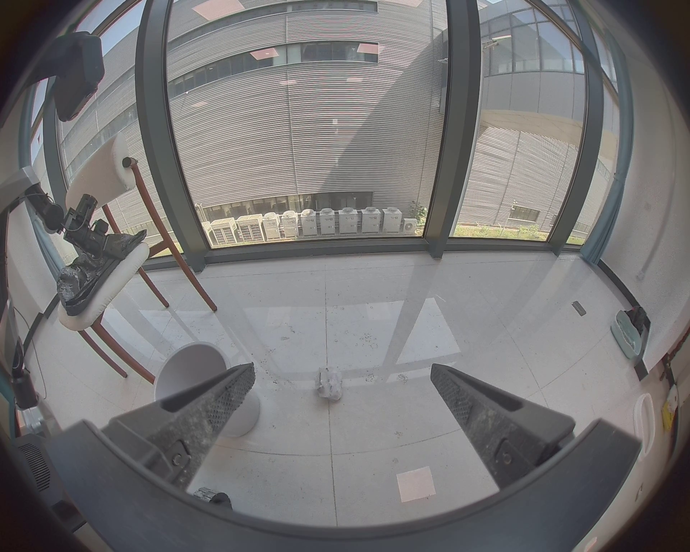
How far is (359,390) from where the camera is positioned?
1.760 ft

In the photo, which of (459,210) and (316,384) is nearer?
(316,384)

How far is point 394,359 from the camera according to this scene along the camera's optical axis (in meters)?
0.61

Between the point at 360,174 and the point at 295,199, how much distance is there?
37.0 cm

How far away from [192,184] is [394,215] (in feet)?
3.88

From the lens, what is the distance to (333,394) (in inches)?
19.51

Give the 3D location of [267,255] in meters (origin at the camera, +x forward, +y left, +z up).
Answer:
(1.046, 0.445, 0.126)

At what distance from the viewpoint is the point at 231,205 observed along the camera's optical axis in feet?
3.03

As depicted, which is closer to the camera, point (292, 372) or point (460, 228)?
point (292, 372)

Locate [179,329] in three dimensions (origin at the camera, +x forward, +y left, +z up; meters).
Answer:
(0.678, 0.758, -0.241)

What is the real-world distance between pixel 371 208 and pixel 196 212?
41.06 inches

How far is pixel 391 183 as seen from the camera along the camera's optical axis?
36.60 inches

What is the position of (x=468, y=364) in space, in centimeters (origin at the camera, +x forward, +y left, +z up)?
(56.9, -46.2, -32.1)

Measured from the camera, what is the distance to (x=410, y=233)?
1.14 m

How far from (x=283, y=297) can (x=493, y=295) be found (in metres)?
1.07

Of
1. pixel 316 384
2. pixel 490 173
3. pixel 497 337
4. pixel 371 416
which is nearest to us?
pixel 371 416

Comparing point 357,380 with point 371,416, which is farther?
point 357,380

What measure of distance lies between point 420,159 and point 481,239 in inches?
29.42

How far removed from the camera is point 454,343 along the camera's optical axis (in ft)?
2.10

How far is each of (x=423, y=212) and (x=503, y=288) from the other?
65.1 cm

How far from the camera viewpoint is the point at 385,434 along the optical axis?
43.0 cm

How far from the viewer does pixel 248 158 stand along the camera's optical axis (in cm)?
77.8

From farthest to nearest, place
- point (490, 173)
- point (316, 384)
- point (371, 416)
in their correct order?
point (490, 173)
point (316, 384)
point (371, 416)
